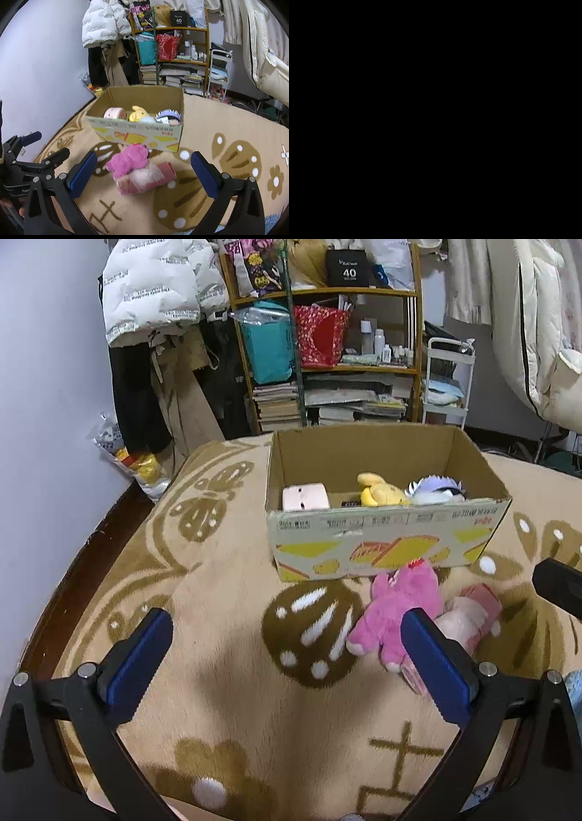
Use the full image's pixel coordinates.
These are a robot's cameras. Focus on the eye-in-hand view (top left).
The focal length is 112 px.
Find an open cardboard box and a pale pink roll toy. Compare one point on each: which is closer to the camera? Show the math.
Open cardboard box: at (137, 136), depth ~ 26.4 cm
Pale pink roll toy: at (115, 113), depth ~ 33.7 cm
Depths: 26.4 < 33.7
Answer: open cardboard box
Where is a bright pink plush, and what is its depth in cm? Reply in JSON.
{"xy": [130, 160], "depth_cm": 25.2}
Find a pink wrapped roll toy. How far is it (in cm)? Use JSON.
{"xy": [148, 179], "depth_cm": 22.1}
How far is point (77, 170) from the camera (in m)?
0.071
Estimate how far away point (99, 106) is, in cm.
32.3
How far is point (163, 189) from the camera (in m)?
0.220
